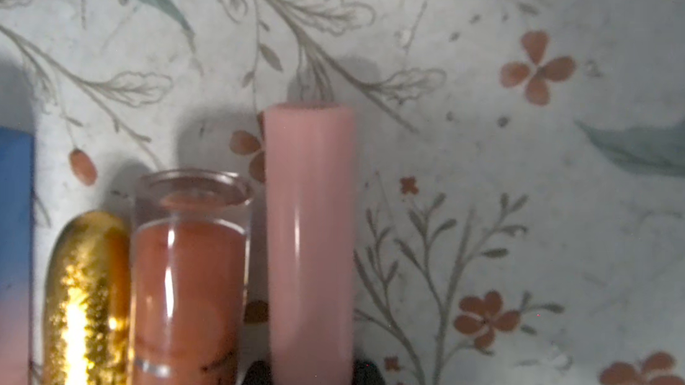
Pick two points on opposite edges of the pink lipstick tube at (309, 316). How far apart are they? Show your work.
Actual size ~ 1.6 cm
Endpoints: (269, 317), (352, 316)
Apparent size = sqrt((352 - 269)**2 + (317 - 316)**2) = 83 px
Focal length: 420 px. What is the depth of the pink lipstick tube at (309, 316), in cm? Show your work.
Depth = focal length * actual size / apparent size = 420 * 1.6 / 83 = 8.1 cm
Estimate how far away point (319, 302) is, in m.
0.07
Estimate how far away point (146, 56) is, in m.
0.09
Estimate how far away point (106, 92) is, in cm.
8.9
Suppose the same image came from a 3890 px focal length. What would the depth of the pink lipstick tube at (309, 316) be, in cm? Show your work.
Depth = focal length * actual size / apparent size = 3890 * 1.6 / 83 = 75.0 cm
